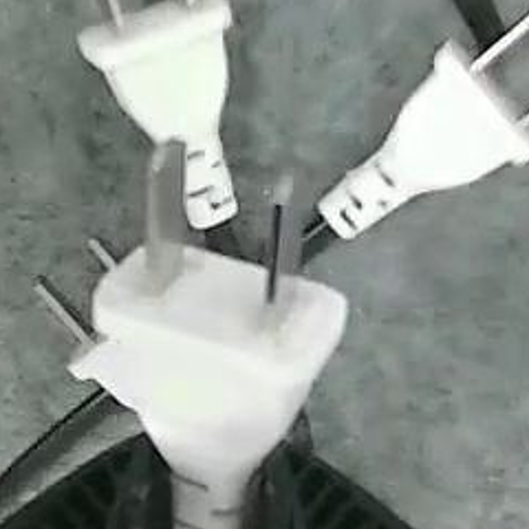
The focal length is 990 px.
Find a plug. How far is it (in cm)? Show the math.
Position in the image: (457, 133)
Endpoints: (410, 97), (499, 168)
Apparent span = sqrt((499 - 410)**2 + (168 - 97)**2) = 114 px
Real span ~ 2.1 cm
Distance from the camera = focal length * real span / apparent span = 990 * 2.1 / 114 = 18.2 cm
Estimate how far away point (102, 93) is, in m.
0.180
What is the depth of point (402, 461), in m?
0.217
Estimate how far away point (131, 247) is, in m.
0.193
